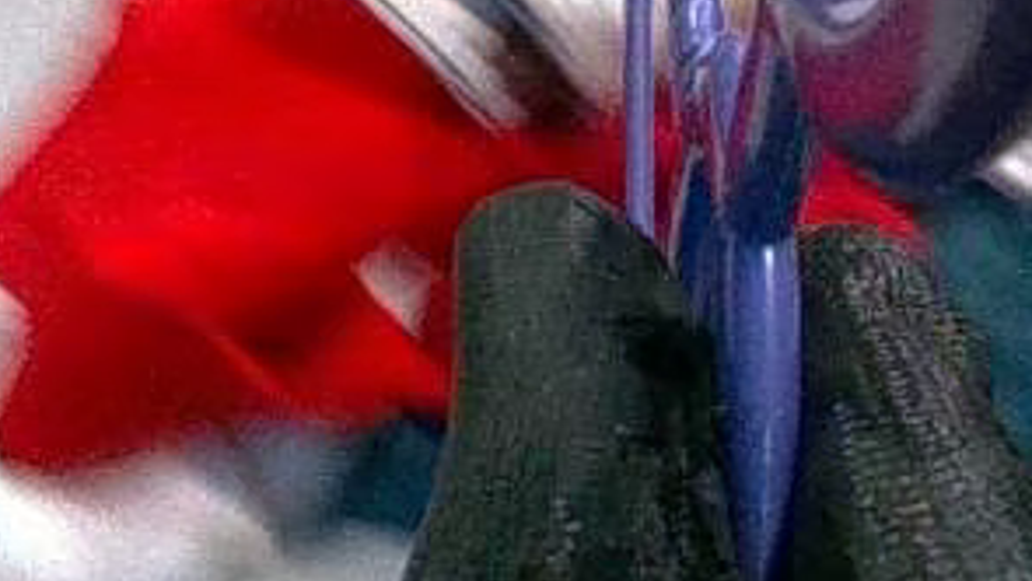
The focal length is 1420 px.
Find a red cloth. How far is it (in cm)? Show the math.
Position in the image: (260, 141)
Opposite edges: (112, 457), (407, 53)
Apparent size = √((407 - 112)² + (457 - 53)²) = 500 px
Actual size ≈ 11.6 cm
Distance = focal length × actual size / apparent size = 1420 × 11.6 / 500 = 32.9 cm
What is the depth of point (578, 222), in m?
0.083
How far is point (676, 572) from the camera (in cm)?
6.1
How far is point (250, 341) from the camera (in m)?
0.299
